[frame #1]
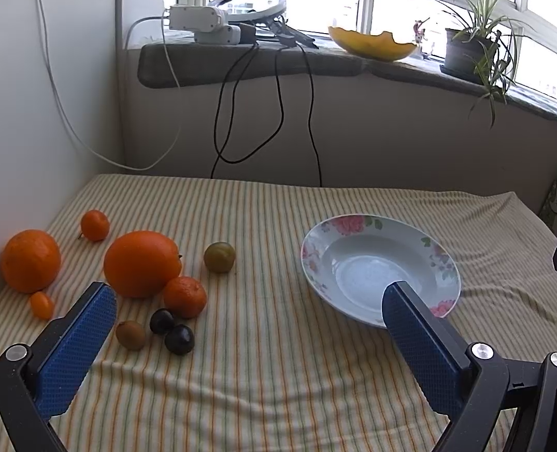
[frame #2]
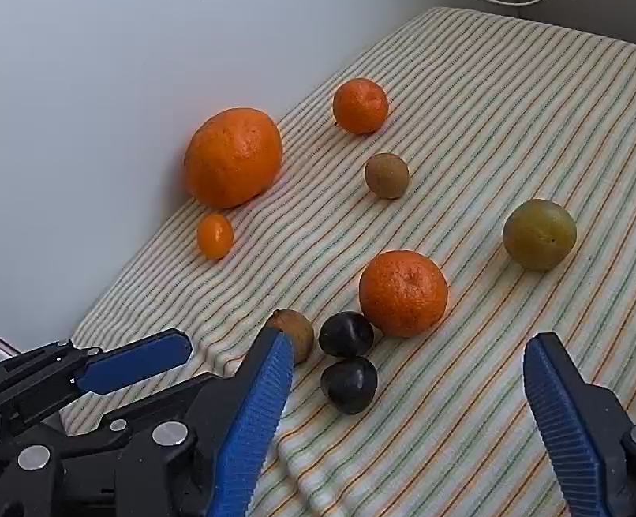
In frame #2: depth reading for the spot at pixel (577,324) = 0.18 metres.
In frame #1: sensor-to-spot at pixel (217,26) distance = 0.49 metres.
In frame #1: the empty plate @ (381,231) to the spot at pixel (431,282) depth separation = 0.06 metres.
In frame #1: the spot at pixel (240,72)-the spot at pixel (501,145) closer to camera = The spot at pixel (240,72).
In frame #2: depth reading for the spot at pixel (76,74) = 0.27 metres.
